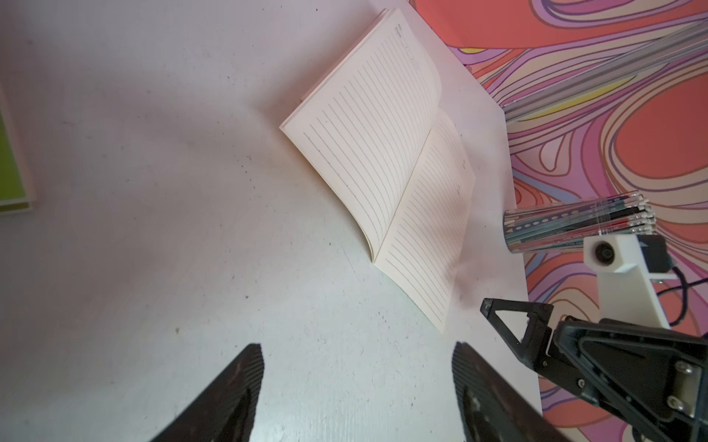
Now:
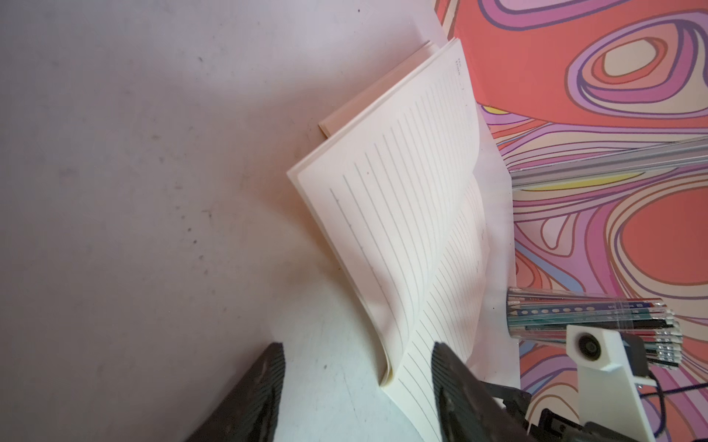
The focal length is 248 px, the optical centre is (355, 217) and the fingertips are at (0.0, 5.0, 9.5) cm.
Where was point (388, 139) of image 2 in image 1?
[344, 95]
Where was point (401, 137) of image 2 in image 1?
[353, 96]
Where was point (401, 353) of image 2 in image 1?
[380, 240]
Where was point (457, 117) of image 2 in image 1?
[404, 70]
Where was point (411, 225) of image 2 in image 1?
[375, 151]
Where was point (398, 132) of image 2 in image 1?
[350, 88]
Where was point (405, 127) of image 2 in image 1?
[355, 89]
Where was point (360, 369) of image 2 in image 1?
[355, 249]
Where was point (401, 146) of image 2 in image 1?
[353, 102]
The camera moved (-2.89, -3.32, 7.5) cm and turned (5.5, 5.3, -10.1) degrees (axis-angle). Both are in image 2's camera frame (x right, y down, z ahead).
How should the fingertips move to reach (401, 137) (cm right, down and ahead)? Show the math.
Match in image 1: (353, 96)
Lens distortion: small
Corrected for the turn = (353, 96) rotated by (-5.5, -5.3, 10.1) degrees = (349, 123)
Parallax in x = 349 - 401 = -52 px
Pixels from centre = 349 - 355 = -6 px
Depth = (focal length * move right - pixels from centre * move ahead) / parallax = (248 * (-2.89) - (-6) * 7.5) / (-52) = (-716.72 - (-45)) / (-52) = -671.72 / (-52) = 12.9 cm
Right of the camera: about 2.4 cm
Down from the camera: about -3.9 cm
From the fingertips = (right, down, depth) - fingertips = (2.4, -3.9, 12.9) - (0.0, 5.0, 9.5) = (2.4, -8.9, 3.4) cm
Between the fingers? no
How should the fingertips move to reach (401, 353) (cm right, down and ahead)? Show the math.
Match in image 1: (380, 240)
Lens distortion: small
Corrected for the turn = (380, 240) rotated by (-5.5, -5.3, 10.1) degrees = (351, 266)
Parallax in y = 266 - 353 = -87 px
Pixels from centre = 266 - 217 = 49 px
Depth = (focal length * move down - pixels from centre * move ahead) / parallax = (248 * (-3.32) - 49 * 7.5) / (-87) = (-823.36 - 367.5) / (-87) = -1190.86 / (-87) = 13.7 cm
Right of the camera: about 2.5 cm
Down from the camera: about 7.1 cm
From the fingertips = (right, down, depth) - fingertips = (2.5, 7.1, 13.7) - (0.0, 5.0, 9.5) = (2.5, 2.1, 4.2) cm
Between the fingers? no
